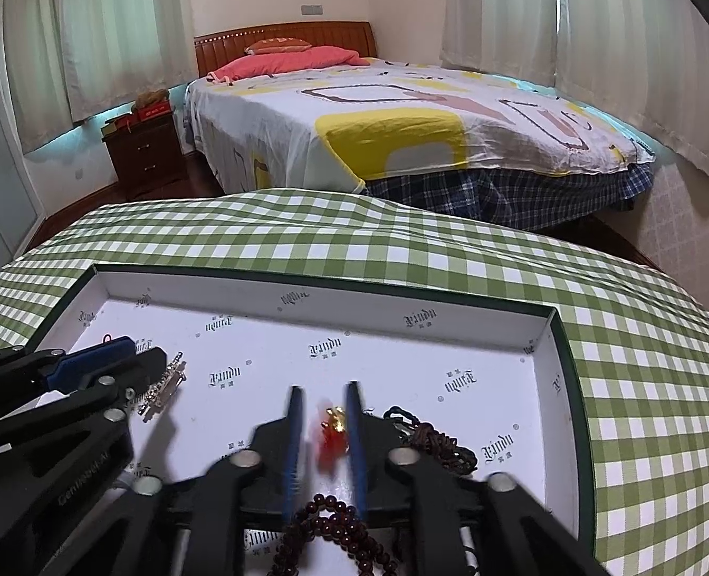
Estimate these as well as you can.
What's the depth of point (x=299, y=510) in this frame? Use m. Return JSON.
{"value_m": 0.108}

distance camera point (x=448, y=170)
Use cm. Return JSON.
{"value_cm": 41.7}

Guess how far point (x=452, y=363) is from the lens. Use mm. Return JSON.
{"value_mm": 169}

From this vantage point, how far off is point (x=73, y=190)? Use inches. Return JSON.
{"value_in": 62.2}

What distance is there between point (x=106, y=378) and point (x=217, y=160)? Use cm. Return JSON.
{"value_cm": 113.7}

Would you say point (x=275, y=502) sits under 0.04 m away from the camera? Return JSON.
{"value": false}

